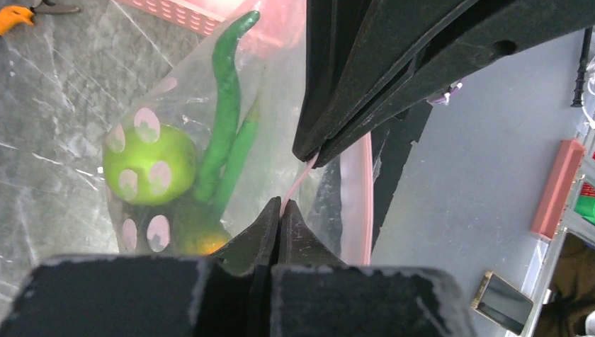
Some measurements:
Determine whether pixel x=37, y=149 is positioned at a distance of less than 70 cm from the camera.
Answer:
yes
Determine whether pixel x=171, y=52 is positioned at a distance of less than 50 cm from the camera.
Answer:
yes
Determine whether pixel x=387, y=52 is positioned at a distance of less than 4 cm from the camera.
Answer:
no
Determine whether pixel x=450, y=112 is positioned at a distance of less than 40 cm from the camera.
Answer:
no
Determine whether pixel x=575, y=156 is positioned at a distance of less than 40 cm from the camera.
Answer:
no
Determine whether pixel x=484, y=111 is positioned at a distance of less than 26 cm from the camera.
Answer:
no
